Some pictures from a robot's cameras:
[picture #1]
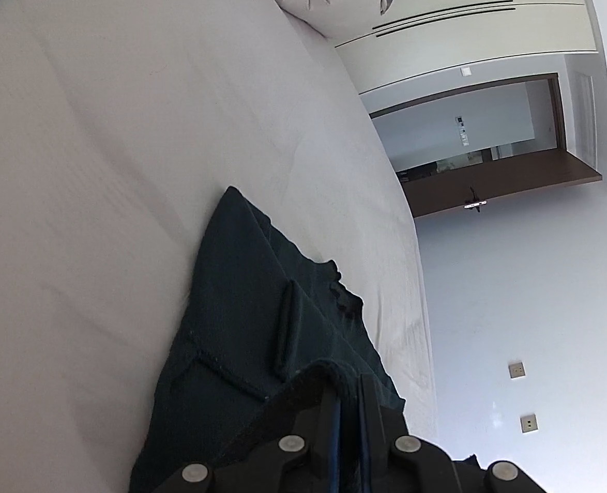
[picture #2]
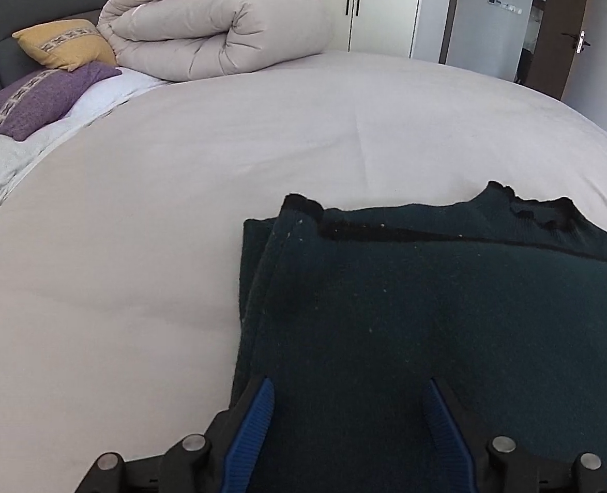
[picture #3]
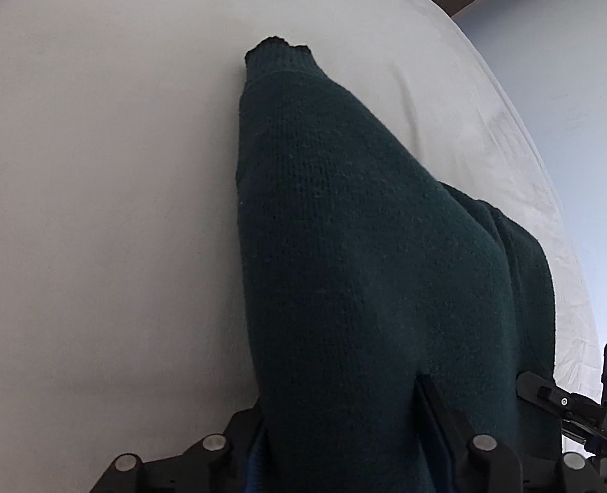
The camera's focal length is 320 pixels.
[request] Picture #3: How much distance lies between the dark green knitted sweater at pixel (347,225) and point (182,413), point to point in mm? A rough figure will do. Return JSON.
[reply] {"estimate_mm": 83}
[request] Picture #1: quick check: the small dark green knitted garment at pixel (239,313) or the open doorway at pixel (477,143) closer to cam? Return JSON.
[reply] {"estimate": "small dark green knitted garment"}
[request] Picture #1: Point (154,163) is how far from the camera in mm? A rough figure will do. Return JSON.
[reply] {"estimate_mm": 224}
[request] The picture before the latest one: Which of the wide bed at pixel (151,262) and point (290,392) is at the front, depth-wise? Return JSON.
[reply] {"estimate": "point (290,392)"}
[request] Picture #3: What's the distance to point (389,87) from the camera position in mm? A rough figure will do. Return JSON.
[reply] {"estimate_mm": 255}
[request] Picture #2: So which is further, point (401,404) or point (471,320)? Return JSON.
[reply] {"estimate": "point (471,320)"}
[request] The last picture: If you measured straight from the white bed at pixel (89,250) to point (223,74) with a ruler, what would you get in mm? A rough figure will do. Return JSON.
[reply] {"estimate_mm": 119}
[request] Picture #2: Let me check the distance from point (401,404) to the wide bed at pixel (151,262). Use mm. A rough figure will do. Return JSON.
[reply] {"estimate_mm": 181}
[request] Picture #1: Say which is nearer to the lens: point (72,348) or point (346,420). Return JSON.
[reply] {"estimate": "point (346,420)"}
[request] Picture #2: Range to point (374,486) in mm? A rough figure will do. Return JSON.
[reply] {"estimate_mm": 77}
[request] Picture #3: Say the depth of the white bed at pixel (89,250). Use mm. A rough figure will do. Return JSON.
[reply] {"estimate_mm": 96}
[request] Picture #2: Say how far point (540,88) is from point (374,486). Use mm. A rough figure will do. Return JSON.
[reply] {"estimate_mm": 2504}
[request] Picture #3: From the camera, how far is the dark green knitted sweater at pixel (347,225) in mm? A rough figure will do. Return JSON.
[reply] {"estimate_mm": 97}
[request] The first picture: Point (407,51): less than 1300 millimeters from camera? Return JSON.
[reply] {"estimate": false}
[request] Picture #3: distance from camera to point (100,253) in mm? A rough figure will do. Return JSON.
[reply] {"estimate_mm": 98}
